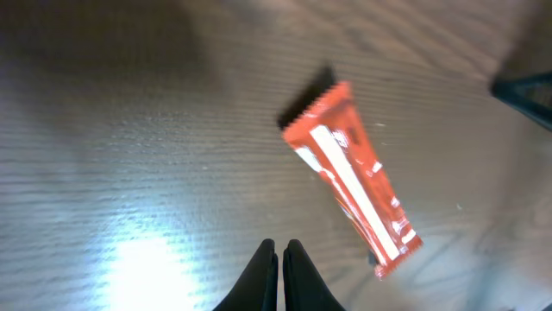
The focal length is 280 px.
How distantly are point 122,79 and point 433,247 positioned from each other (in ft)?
1.130

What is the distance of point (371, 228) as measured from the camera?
0.752ft

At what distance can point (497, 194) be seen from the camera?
37.5 centimetres

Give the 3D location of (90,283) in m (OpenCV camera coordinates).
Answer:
(-0.099, 0.068, 0.147)

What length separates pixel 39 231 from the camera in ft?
0.429

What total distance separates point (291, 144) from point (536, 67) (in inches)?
14.83

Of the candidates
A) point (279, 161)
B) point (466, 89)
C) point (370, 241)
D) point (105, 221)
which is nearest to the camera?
point (105, 221)

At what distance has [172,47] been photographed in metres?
0.142

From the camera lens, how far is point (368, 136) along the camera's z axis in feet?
0.744

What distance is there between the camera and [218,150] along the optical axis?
6.54 inches

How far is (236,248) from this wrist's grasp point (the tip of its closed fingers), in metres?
0.100

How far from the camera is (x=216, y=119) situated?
0.530 feet

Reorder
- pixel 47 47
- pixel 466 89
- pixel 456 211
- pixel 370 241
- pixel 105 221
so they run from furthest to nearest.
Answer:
pixel 456 211
pixel 466 89
pixel 370 241
pixel 105 221
pixel 47 47

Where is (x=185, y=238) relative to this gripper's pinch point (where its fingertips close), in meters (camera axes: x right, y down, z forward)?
(-0.055, 0.016, 0.073)

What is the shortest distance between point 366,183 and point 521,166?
337 mm

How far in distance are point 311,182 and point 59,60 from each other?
16.1 centimetres

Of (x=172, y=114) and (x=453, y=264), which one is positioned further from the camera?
(x=453, y=264)

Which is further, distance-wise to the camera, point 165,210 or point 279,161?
point 279,161

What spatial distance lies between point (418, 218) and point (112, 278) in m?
0.274

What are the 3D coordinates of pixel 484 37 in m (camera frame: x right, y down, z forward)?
(0.208, -0.119, 0.279)

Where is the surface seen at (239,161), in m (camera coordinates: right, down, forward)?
(-0.024, 0.004, 0.175)

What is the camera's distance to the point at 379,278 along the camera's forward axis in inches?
10.95

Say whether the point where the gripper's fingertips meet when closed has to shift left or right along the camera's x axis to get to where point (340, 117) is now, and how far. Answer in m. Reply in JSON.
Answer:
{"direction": "right", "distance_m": 0.042}

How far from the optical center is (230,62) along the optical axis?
0.520ft

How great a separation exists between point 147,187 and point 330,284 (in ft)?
0.578

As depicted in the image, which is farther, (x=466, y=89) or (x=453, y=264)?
(x=453, y=264)

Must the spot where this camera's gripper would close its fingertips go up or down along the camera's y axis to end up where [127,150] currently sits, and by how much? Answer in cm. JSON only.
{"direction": "up", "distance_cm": 3.6}
